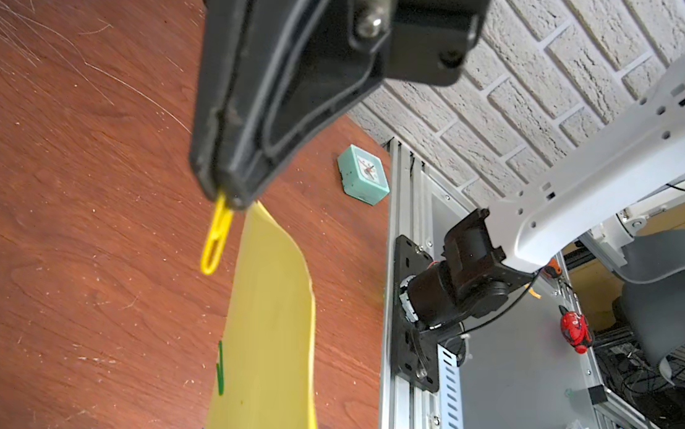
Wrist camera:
Estimate the camera's range to the spot at pixel (386, 309).
a. 487 millimetres
b. 69 millimetres
c. 254 millimetres
d. 132 millimetres
Answer: a. 487 millimetres
Judging from the image, how far is the spot at pixel (386, 309) from the spot at pixel (469, 140)?
a. 187 millimetres
b. 650 millimetres
c. 348 millimetres
Answer: c. 348 millimetres
camera to the spot at pixel (389, 386) distance pls
a. 243 millimetres
b. 428 millimetres
c. 752 millimetres
d. 138 millimetres
Answer: b. 428 millimetres
Compare the spot at pixel (145, 27) with the spot at pixel (153, 285): which one is closer to the camera?
a. the spot at pixel (145, 27)
b. the spot at pixel (153, 285)
Answer: b. the spot at pixel (153, 285)
Would the spot at pixel (138, 416) be farther from the viewpoint than the spot at pixel (183, 336)?
a. No
b. Yes
Answer: a. No
I'd like the distance from the camera to the spot at pixel (469, 140).
a. 1224 millimetres
b. 715 millimetres
c. 2096 millimetres
Answer: b. 715 millimetres
Measure how far the spot at pixel (153, 285) and the spot at pixel (145, 27) are from each other.
a. 548 millimetres
b. 279 millimetres
c. 768 millimetres
d. 391 millimetres
Answer: b. 279 millimetres
